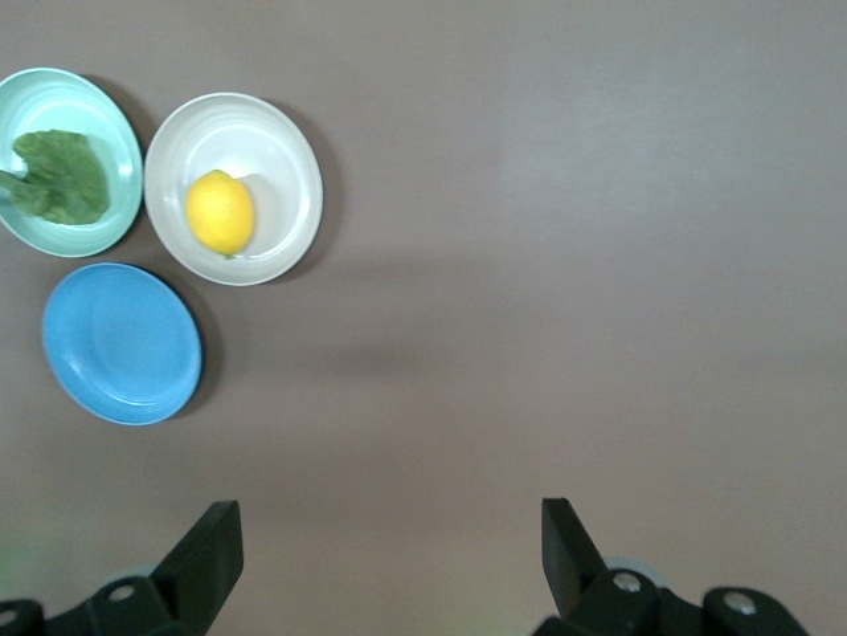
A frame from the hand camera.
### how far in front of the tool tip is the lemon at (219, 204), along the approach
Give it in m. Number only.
0.354

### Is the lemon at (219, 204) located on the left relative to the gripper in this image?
Yep

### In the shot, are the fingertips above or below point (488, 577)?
Above

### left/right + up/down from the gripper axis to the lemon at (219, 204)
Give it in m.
0.189 to the left and 0.133 up

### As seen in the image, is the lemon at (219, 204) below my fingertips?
Nope

